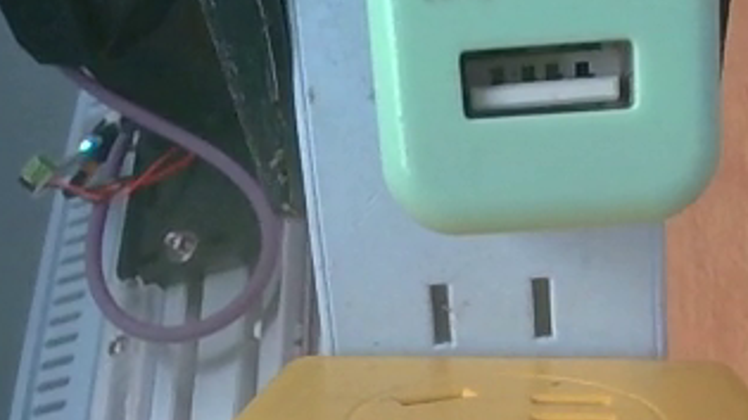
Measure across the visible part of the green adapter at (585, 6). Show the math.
Real size ≈ 3.2 cm
Endpoints: (370, 10), (719, 5)
Apparent size = sqrt((719 - 370)^2 + (10 - 5)^2) = 349 px
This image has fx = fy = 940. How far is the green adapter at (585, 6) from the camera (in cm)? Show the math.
Depth = focal length * real size / apparent size = 940 * 3.2 / 349 = 8.6 cm
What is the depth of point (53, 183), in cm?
41.0
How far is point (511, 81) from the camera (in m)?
0.086
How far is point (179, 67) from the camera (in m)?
0.386
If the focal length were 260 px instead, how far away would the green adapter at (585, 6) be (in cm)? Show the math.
Depth = focal length * real size / apparent size = 260 * 3.2 / 349 = 2.4 cm
